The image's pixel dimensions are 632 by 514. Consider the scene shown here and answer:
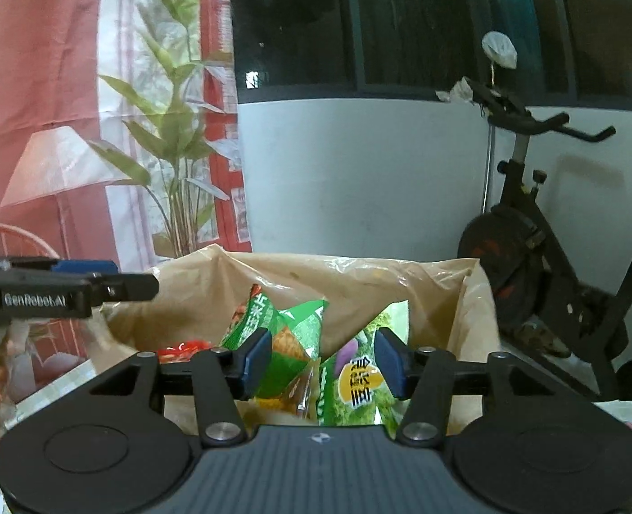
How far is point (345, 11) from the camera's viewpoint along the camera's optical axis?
1.197 m

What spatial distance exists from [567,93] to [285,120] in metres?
1.225

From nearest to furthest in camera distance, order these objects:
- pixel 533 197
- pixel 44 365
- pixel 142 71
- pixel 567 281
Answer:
pixel 44 365
pixel 142 71
pixel 567 281
pixel 533 197

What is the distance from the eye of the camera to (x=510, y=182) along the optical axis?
3.499ft

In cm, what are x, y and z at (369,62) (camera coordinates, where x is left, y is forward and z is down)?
(-23.4, 129.9, -86.0)

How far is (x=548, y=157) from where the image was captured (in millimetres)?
1111

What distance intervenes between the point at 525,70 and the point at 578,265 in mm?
993

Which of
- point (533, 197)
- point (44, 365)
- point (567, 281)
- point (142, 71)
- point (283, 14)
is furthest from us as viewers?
point (283, 14)

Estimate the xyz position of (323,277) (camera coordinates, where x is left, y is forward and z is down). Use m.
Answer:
(-0.008, 0.331, 0.020)

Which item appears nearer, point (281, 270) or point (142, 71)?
point (281, 270)

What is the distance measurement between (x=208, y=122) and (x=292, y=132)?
0.458 m

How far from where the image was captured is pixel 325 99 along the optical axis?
1160 mm

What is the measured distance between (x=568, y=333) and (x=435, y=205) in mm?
795

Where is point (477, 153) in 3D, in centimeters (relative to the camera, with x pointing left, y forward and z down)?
(-76.9, 141.5, -48.9)

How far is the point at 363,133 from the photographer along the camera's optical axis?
4.065 feet

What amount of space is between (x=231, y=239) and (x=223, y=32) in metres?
0.562

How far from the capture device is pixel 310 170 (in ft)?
3.969

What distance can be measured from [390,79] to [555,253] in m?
1.012

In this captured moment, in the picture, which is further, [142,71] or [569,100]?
[569,100]

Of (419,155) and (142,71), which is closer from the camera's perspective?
(142,71)

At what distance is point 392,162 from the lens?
4.289 feet

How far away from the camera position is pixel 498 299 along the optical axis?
1203mm

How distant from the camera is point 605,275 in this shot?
35.55 inches
